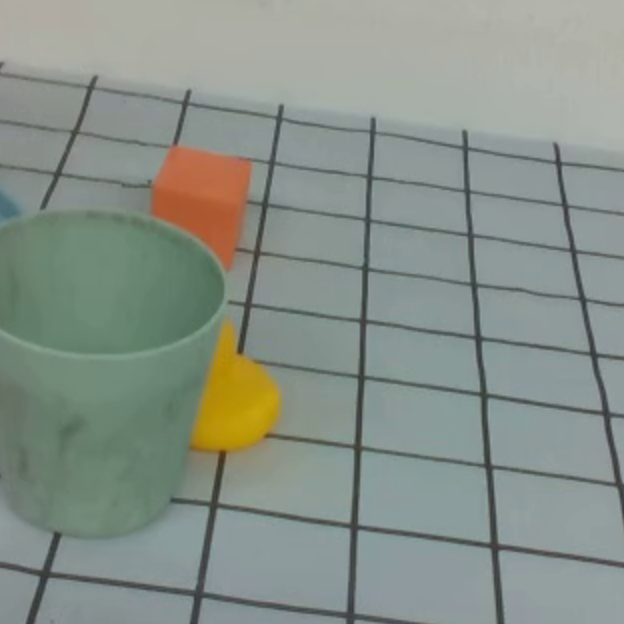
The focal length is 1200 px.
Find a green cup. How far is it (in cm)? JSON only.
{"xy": [93, 307], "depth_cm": 38.4}
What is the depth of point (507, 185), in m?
0.543
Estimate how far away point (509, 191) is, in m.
0.539
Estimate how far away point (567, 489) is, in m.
0.405
